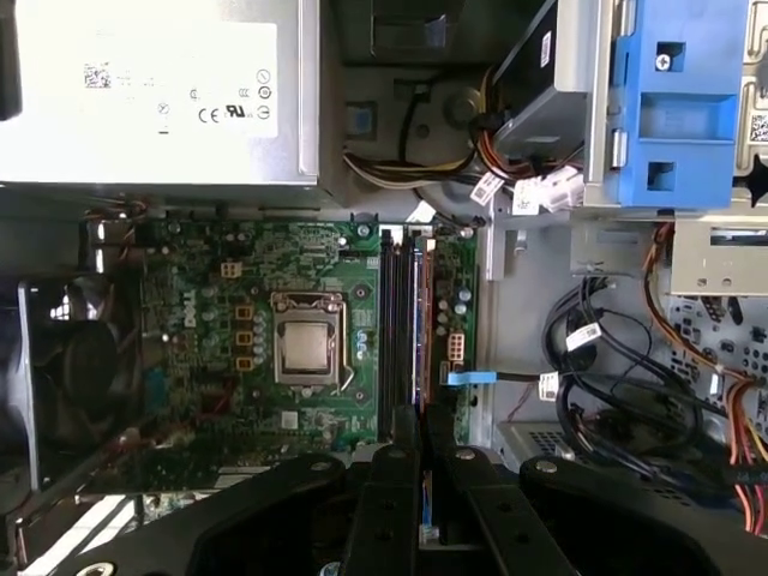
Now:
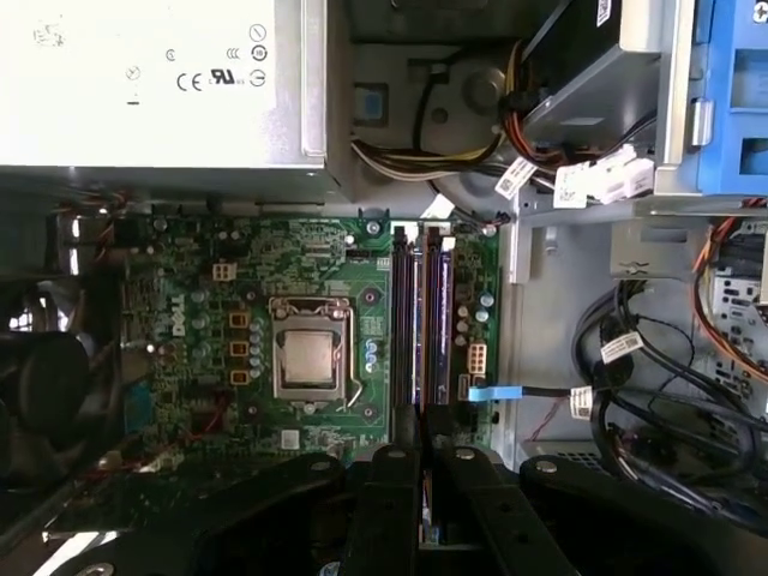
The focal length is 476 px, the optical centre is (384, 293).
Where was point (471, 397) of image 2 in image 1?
[450, 381]
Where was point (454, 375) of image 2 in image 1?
[435, 361]
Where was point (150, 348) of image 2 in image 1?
[165, 338]
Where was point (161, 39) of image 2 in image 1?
[185, 80]
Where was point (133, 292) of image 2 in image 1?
[149, 288]
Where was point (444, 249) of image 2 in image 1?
[427, 249]
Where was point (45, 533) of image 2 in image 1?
[76, 496]
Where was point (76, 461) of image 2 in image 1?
[106, 432]
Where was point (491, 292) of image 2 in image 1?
[469, 287]
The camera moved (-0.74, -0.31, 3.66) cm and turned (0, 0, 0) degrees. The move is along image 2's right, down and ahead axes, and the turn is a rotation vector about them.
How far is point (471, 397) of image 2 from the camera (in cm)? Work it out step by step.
Match in image 1: (450, 381)
Lens distortion: small
Without the rotation = (450, 381) rotated by (0, 0, 0) degrees = (450, 381)
Parallax in x = 450 - 471 = -21 px
Pixels from centre = 450 - 384 = 66 px
Depth = (focal length × move right - pixels from centre × move ahead) / parallax = (476 × (-0.74) - 66 × 3.66) / (-21) = (-352.24 - 241.56) / (-21) = -593.8 / (-21) = 28.3 cm
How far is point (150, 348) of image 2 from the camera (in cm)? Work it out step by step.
Match in image 1: (165, 338)
Lens distortion: small
Without the rotation = (165, 338) rotated by (0, 0, 0) degrees = (165, 338)
Parallax in x = 165 - 150 = 15 px
Pixels from centre = 165 - 384 = -219 px
Depth = (focal length × move right - pixels from centre × move ahead) / parallax = (476 × (-0.74) - (-219) × 3.66) / 15 = (-352.24 - (-801.54)) / 15 = 449.3 / 15 = 30.0 cm
